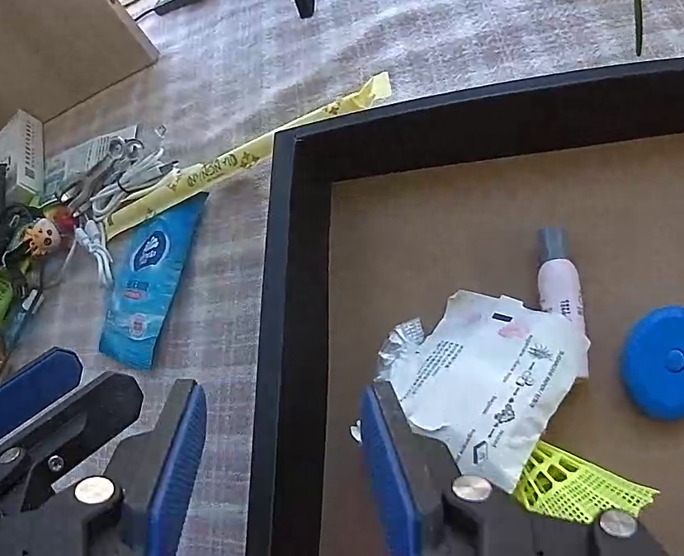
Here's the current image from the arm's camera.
Q1. Given the yellow shuttlecock @ [586, 484] and the spot at pixel [51, 6], return the one closer to the camera. Tell me briefly.
A1. The yellow shuttlecock @ [586, 484].

Q2. Depth check: is the spot at pixel [350, 430] in front of the spot at pixel [223, 137] from the camera's point of view?
A2. Yep

Q3. Tell me the distance from the viewpoint to the spot at pixel [11, 226]. Roughly is fine. Tell me briefly.
A3. Its depth is about 360 millimetres.

Q4. The spot at pixel [680, 54] vs the spot at pixel [7, 264]: is the first one farther from the camera?
A4. Nope

Q5. depth of the spot at pixel [412, 214]
Roughly is fine. Tell me briefly.
A5. The spot at pixel [412, 214] sits about 271 millimetres away.

Q6. Measure the spot at pixel [680, 54] to the yellow shuttlecock @ [586, 484], straight line. Roughly is fine. Tell me briefly.
A6. About 249 millimetres.

